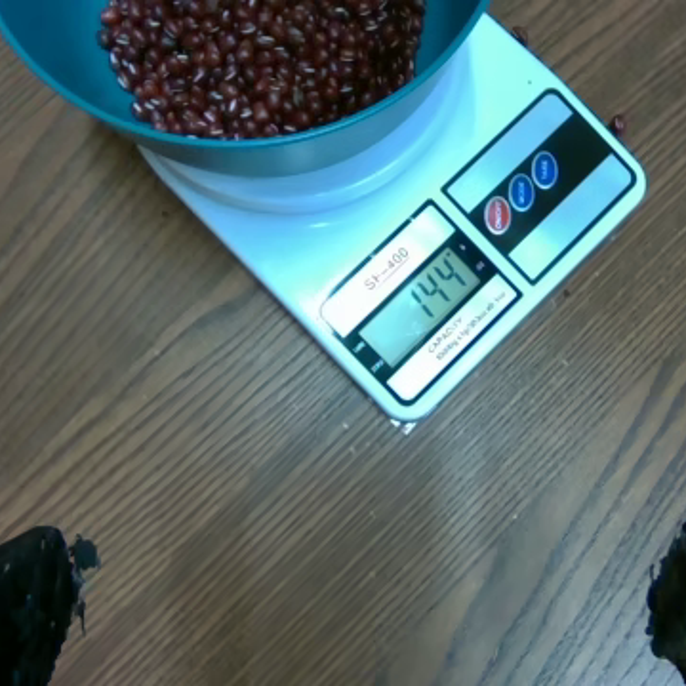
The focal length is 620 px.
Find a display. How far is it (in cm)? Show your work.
Position in the image: (433, 294)
Edge pixels: (373, 349), (465, 264)
Span in the image = √((465 − 373)² + (349 − 264)²) = 125 px
Real span ≈ 5.2 cm
Depth = focal length × real span ÷ span in the image = 620 × 5.2 ÷ 125 = 25.8 cm
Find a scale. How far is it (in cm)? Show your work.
Position in the image: (410, 246)
Edge pixels: (272, 295), (527, 51)
Span in the image = √((527 − 272)² + (295 − 51)²) = 353 px
Real span ≈ 15.2 cm
Depth = focal length × real span ÷ span in the image = 620 × 15.2 ÷ 353 = 26.7 cm
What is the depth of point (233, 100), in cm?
22.7
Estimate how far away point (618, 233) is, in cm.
27.7
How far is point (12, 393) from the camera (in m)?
0.266
